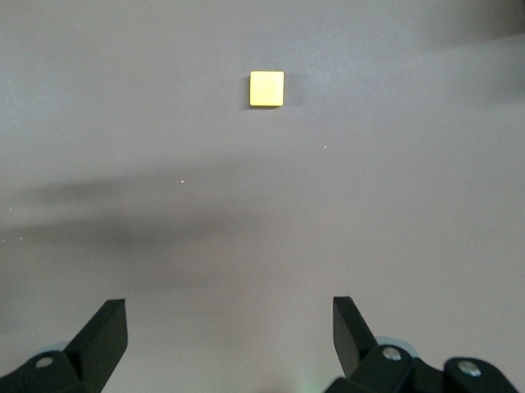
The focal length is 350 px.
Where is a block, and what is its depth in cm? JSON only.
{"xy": [267, 88], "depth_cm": 52.5}
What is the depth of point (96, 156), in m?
0.596
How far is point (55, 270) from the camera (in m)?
0.637
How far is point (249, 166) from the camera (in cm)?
59.2
